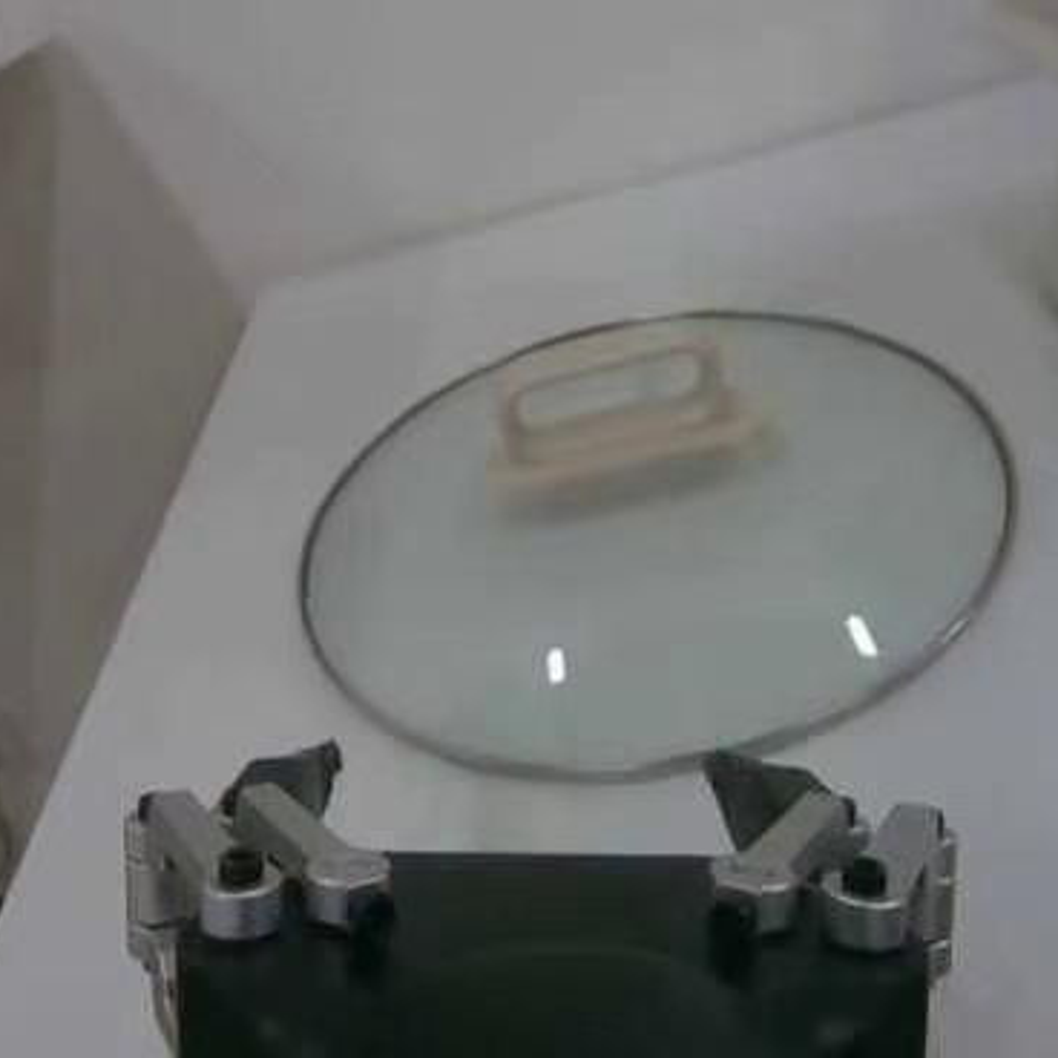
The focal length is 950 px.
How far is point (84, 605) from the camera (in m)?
0.896
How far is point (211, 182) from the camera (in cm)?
65.9
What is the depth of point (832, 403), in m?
0.395
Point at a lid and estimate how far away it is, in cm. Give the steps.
Location: (662, 541)
Edges: (305, 626), (1003, 455)
Size in the image = sqrt((1003 - 305)^2 + (626 - 455)^2) = 719 px
Physical size: about 27.2 cm
Distance = focal length * physical size / size in the image = 950 * 27.2 / 719 = 35.9 cm
